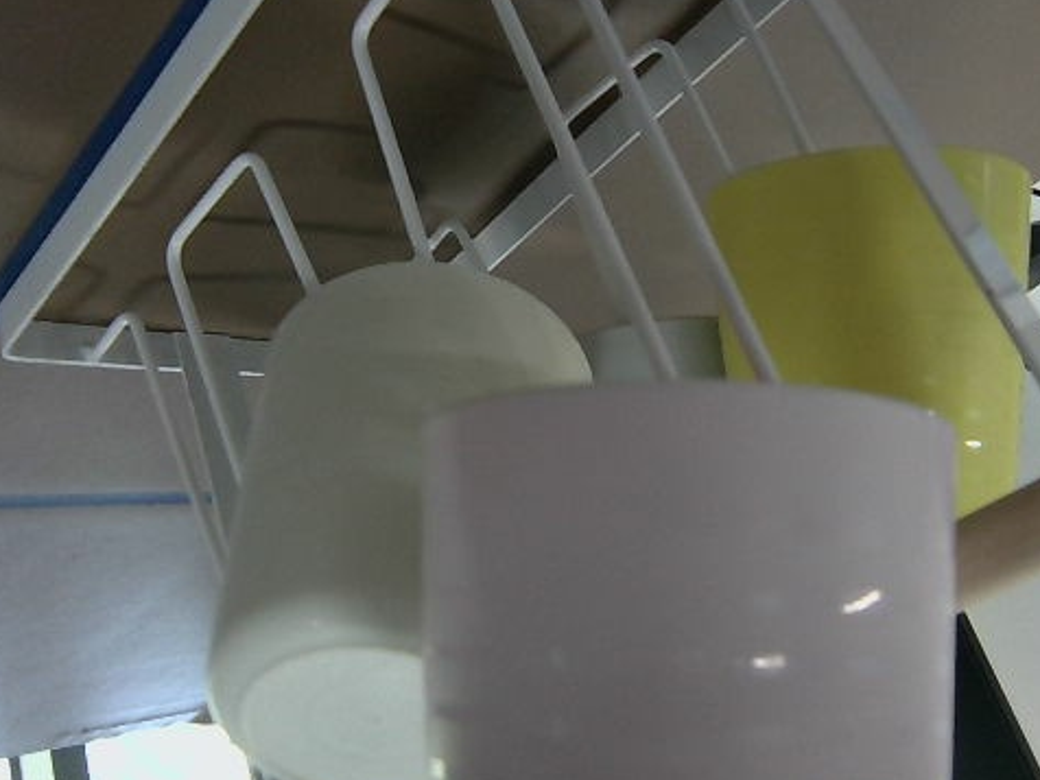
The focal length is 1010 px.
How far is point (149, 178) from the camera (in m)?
0.27
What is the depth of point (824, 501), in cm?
9.9
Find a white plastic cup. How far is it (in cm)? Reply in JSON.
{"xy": [689, 582], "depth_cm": 9.5}
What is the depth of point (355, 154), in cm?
28.6
